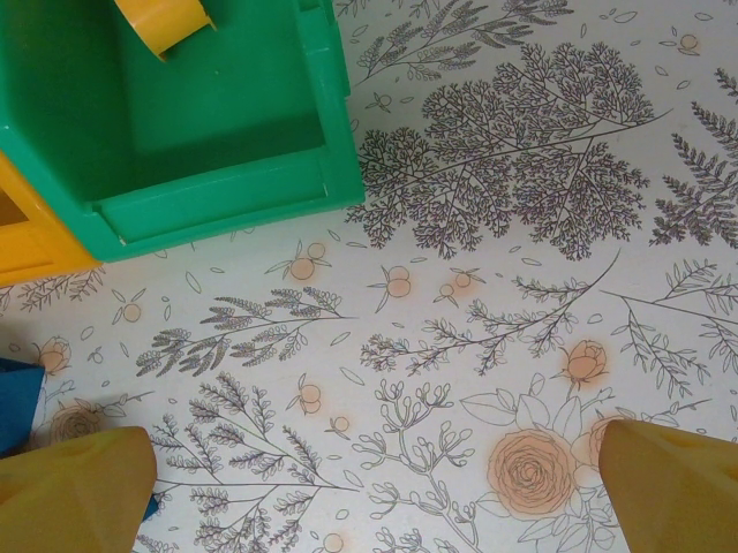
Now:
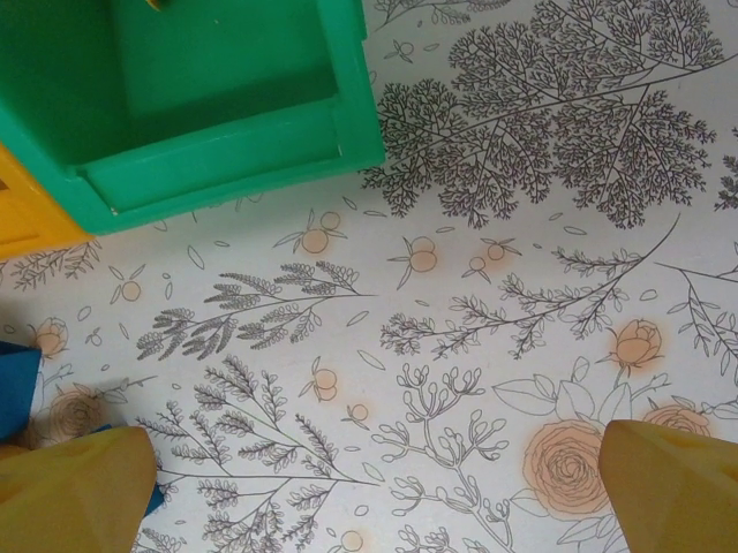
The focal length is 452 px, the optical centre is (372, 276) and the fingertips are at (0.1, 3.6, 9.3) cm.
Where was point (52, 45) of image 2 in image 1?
[73, 95]
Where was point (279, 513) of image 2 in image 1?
[266, 518]
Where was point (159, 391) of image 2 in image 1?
[156, 405]
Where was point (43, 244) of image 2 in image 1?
[55, 270]
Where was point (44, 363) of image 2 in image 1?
[47, 380]
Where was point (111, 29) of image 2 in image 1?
[120, 77]
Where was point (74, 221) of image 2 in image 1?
[86, 250]
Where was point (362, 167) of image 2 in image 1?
[345, 205]
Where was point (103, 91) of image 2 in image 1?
[113, 134]
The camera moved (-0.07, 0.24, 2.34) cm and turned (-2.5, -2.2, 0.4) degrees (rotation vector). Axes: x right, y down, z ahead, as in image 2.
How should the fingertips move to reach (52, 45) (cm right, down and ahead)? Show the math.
In image 1: (73, 95)
Lens distortion: small
Corrected for the turn = (73, 95) rotated by (2.5, 2.2, -0.4) degrees = (91, 79)
Parallax in x = 91 - 52 = 39 px
Pixels from centre = 91 - 372 = -281 px
Depth = (focal length * move right - pixels from centre * move ahead) / parallax = (452 * (-0.07) - (-281) * 2.34) / 39 = (-31.64 - (-657.54)) / 39 = 625.9 / 39 = 16.0 cm
Right of the camera ~ -11.5 cm
Down from the camera ~ -8.2 cm
From the fingertips = (right, down, depth) - fingertips = (-11.5, -8.2, 16.0) - (0.1, 3.6, 9.3) = (-11.6, -11.8, 6.7) cm
Between the fingers? no
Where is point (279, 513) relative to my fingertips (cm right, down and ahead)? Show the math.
In image 1: (266, 518)
Lens distortion: small
Corrected for the turn = (266, 518) rotated by (2.5, 2.2, -0.4) degrees = (288, 492)
Parallax in y = 492 - 513 = -21 px
Pixels from centre = 492 - 276 = 216 px
Depth = (focal length * move down - pixels from centre * move ahead) / parallax = (452 * 0.24 - 216 * 2.34) / (-21) = (108.48 - 505.44) / (-21) = -396.96 / (-21) = 18.9 cm
Right of the camera = (x - centre x) * depth / focal length = (279 - 372) * 18.9 / 452 = -3.9 cm
Down from the camera = (y - centre y) * depth / focal length = (513 - 276) * 18.9 / 452 = 9.9 cm
From the fingertips = (right, down, depth) - fingertips = (-3.9, 9.9, 18.9) - (0.1, 3.6, 9.3) = (-4.0, 6.3, 9.6) cm
Between the fingers? no
